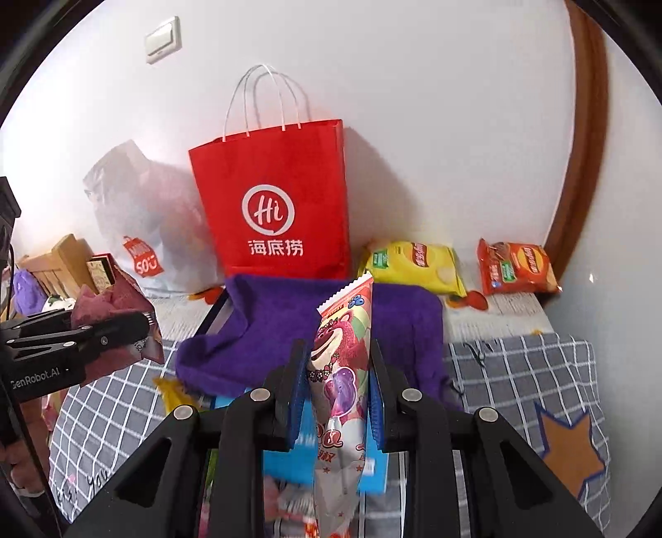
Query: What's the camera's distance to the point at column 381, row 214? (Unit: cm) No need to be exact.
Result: 46 cm
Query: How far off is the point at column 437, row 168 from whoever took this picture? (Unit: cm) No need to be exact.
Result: 39 cm
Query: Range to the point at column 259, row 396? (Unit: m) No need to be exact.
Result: 0.07 m
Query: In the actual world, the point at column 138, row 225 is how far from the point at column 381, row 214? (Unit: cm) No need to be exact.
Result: 44 cm
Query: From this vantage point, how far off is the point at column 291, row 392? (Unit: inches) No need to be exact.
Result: 3 in
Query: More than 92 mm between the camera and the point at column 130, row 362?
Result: Yes
